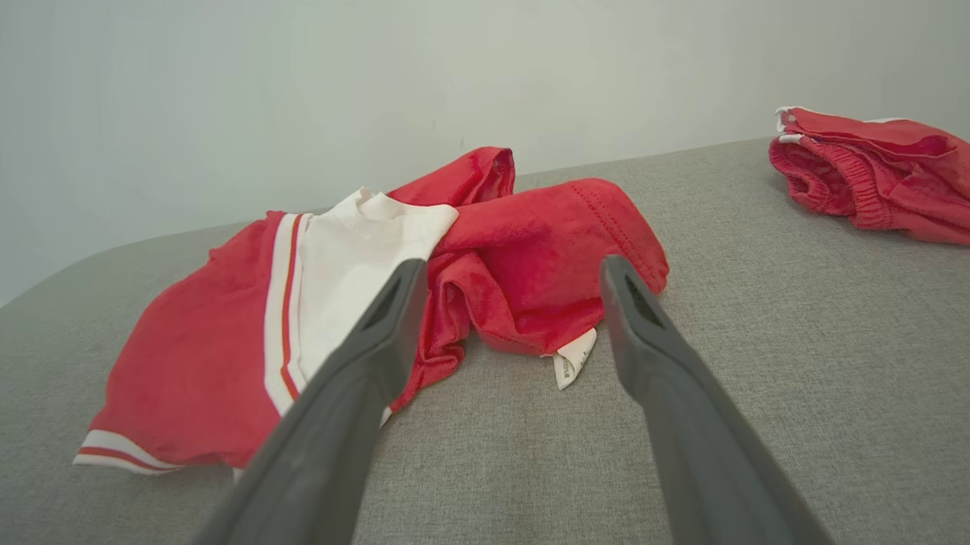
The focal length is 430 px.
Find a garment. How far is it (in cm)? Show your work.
Location: (888, 173)
Endpoints: (924, 239), (945, 132)
Span in pixels = √((945 − 924)² + (239 − 132)²) = 109 px
Physical span ≈ 6.5 cm
Distance = focal length × physical span / span in pixels = 430 × 6.5 / 109 = 25.6 cm
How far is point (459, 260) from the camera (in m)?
0.23
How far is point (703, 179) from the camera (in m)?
0.39
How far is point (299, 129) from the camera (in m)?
0.66
